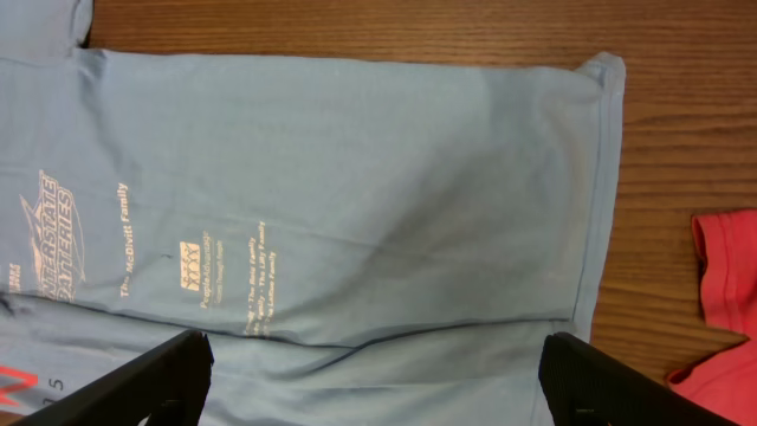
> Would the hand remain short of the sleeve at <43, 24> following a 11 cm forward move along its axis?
yep
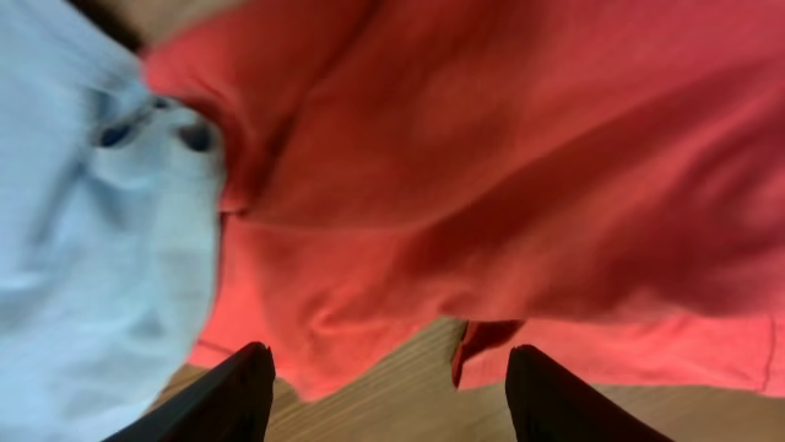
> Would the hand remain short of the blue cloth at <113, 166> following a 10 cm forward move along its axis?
nope
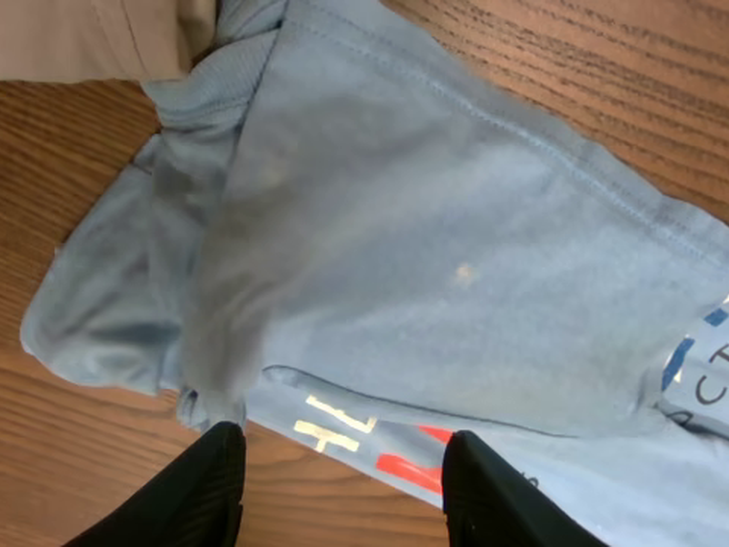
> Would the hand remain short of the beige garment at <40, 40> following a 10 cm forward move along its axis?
nope
